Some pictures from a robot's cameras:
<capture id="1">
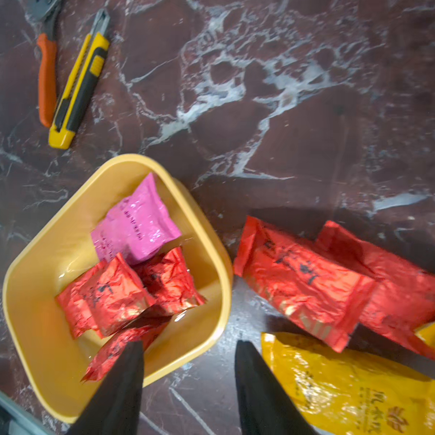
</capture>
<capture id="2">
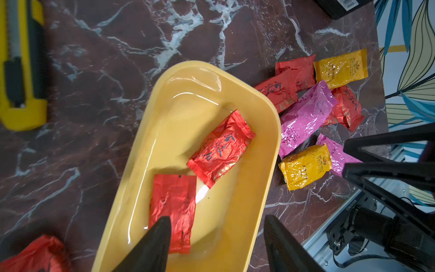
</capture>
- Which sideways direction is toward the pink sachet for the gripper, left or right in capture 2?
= right
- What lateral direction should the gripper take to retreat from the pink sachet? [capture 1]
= right
